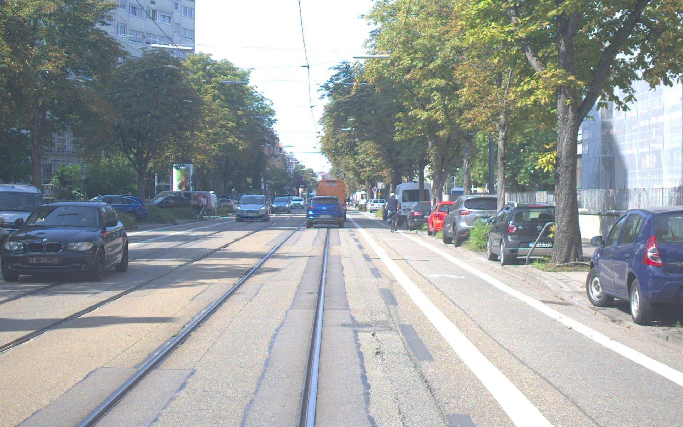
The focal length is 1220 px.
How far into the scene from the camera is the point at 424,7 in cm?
5352

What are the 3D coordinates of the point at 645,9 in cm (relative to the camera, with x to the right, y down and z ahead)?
(645, -418, 2569)

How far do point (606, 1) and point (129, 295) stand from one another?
1109 centimetres

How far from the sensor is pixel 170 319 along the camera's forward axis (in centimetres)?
1538

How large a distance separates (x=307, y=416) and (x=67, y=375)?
2734 mm

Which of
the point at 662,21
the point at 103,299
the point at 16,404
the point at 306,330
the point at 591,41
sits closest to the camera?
the point at 16,404

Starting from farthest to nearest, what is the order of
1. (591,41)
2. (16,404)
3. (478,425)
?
(591,41) → (16,404) → (478,425)

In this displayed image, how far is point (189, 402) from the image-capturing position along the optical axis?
360 inches

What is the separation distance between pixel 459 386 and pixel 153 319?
634 cm

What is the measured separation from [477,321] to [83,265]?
8.48 meters

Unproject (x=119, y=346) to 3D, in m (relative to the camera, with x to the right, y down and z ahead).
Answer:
(-2.27, 1.41, 12.59)

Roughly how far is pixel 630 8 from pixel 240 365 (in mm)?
14924

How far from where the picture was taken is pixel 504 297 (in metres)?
20.1

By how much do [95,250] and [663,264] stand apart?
414 inches

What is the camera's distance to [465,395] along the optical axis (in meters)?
9.53

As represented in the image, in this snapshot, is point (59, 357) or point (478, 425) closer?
point (478, 425)

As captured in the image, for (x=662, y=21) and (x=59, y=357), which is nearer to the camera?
(x=59, y=357)

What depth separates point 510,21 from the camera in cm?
2811

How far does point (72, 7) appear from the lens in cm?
4993

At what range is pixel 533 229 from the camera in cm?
2843

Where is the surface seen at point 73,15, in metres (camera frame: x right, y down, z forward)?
(-11.00, -7.95, 50.42)

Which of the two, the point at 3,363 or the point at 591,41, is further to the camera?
the point at 591,41

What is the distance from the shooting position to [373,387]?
10.00m
